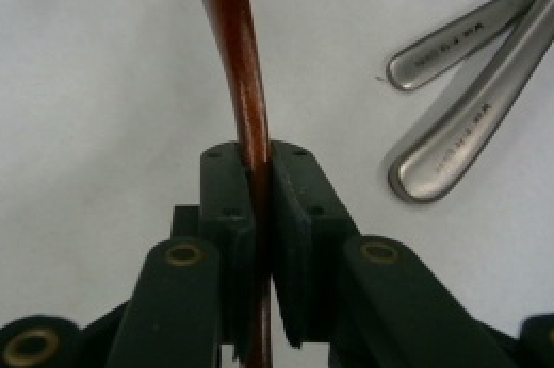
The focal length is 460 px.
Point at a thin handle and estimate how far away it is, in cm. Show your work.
Pixel: (446, 47)
Edge pixels: (463, 15), (482, 45)
Span in the image = sqrt((482 - 463)^2 + (45 - 15)^2) = 36 px
Real span ≈ 1.2 cm
Distance = focal length * real span / span in the image = 460 * 1.2 / 36 = 15.3 cm
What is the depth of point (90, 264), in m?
0.125
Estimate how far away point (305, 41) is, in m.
0.147
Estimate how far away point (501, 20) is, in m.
0.157
